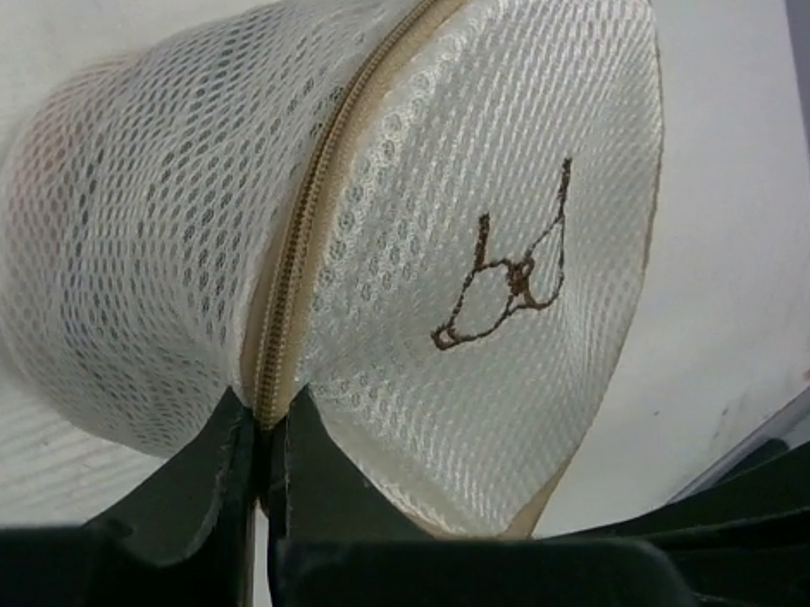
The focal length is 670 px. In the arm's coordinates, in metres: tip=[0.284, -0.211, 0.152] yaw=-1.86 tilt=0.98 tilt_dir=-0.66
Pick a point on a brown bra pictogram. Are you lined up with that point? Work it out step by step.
Brown bra pictogram: at (448, 337)
Spot straight below the gripper: (282, 380)
Offset right in the picture ≈ 0.037 m
Offset up in the picture ≈ 0.010 m
Picture right, in the arm's axes = (cos(yaw), sin(yaw)) = (cos(-1.86), sin(-1.86)) = (-0.285, -0.958)
Picture up, in the arm's axes = (-sin(yaw), cos(yaw)) = (0.958, -0.285)
Move = offset right · picture right + offset up · picture up = 0.037 · (-0.285, -0.958) + 0.010 · (0.958, -0.285) = (-0.001, -0.038) m
Target = tip + move = (0.284, -0.211) + (-0.001, -0.038) = (0.283, -0.249) m
Distance to move = √((-0.001)² + (-0.038)²) = 0.038 m
Lined up (within 0.02 m)? 0.038 ≥ 0.02, so no
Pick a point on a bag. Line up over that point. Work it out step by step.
Bag: at (380, 199)
Spot straight below the gripper: (282, 380)
Offset right in the picture ≈ 0.004 m
Offset up in the picture ≈ 0.037 m
Picture right, in the arm's axes = (cos(yaw), sin(yaw)) = (cos(-1.86), sin(-1.86)) = (-0.285, -0.958)
Picture up, in the arm's axes = (-sin(yaw), cos(yaw)) = (0.958, -0.285)
Move = offset right · picture right + offset up · picture up = 0.004 · (-0.285, -0.958) + 0.037 · (0.958, -0.285) = (0.034, -0.014) m
Target = tip + move = (0.284, -0.211) + (0.034, -0.014) = (0.318, -0.225) m
Distance to move = √(0.034² + (-0.014)²) = 0.037 m
Lined up before the move (within 0.02 m)? 0.037 ≥ 0.02, so no
